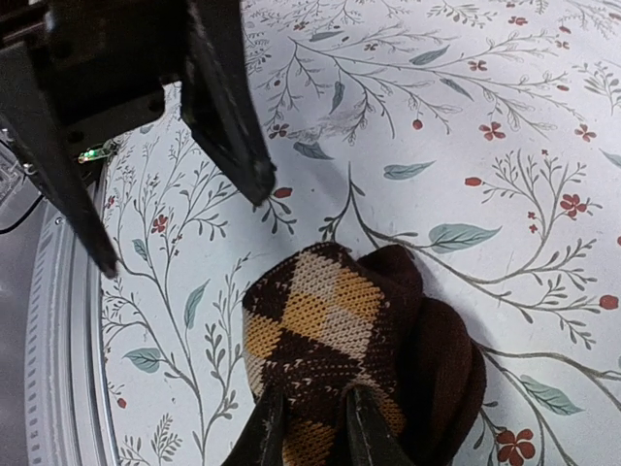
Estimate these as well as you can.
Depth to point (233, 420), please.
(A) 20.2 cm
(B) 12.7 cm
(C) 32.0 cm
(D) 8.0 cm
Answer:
B
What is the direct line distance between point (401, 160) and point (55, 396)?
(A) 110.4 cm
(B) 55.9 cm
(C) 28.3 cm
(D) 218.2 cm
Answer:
C
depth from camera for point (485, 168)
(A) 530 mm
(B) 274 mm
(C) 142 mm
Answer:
C
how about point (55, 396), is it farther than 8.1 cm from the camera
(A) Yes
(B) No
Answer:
A
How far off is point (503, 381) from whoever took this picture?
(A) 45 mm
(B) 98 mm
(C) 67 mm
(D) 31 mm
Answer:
B
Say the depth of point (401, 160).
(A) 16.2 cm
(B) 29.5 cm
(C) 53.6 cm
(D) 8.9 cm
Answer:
A
